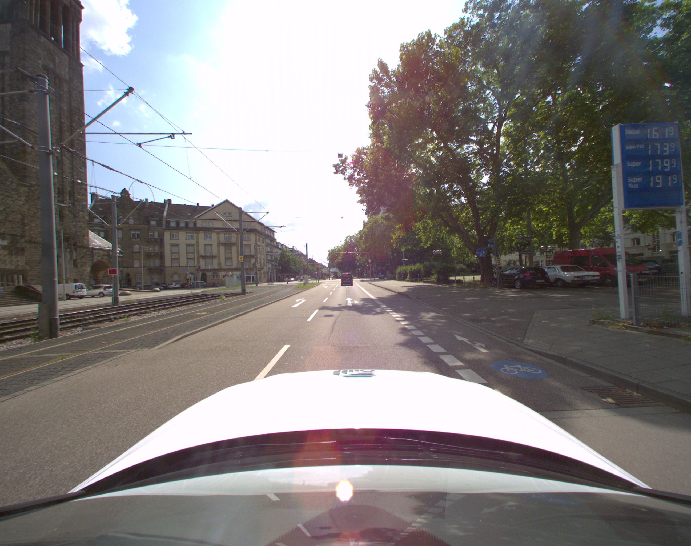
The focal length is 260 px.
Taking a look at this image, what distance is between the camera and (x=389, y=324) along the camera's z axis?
25.1 ft

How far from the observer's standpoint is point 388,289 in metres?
25.0

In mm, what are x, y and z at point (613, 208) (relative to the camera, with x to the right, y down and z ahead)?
(5795, -1368, 5699)

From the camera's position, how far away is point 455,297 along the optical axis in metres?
13.7

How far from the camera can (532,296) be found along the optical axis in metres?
12.5

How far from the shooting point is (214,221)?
7209 centimetres

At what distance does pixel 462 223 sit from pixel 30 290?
44.8 metres

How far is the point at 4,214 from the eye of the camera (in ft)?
90.9

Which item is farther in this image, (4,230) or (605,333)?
(4,230)

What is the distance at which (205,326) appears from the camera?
24.5ft

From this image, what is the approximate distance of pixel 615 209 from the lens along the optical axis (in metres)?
5.73

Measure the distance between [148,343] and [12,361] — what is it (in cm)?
213

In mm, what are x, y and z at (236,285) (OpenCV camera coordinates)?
(-18412, 2295, 41683)

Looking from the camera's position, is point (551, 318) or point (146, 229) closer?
point (551, 318)

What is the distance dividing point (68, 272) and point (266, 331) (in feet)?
142

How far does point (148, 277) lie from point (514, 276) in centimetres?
7828

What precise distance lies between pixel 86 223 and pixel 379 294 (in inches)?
1730

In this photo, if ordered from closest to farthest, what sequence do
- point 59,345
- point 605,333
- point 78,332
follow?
1. point 605,333
2. point 59,345
3. point 78,332

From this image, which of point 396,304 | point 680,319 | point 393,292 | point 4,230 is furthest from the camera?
point 4,230

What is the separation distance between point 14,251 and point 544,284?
151ft

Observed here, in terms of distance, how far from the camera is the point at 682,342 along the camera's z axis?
4144mm

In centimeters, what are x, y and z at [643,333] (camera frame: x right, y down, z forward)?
(548, 113, 483)

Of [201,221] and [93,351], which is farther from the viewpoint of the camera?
[201,221]
